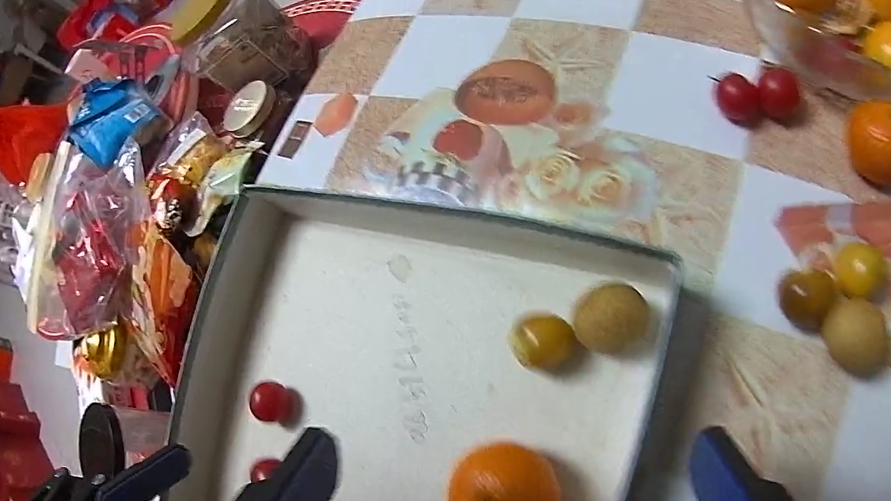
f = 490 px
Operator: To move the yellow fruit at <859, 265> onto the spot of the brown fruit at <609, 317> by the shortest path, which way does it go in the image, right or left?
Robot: left
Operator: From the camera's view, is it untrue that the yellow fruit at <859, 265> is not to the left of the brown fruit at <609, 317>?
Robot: no
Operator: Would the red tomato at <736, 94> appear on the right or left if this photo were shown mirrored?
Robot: left
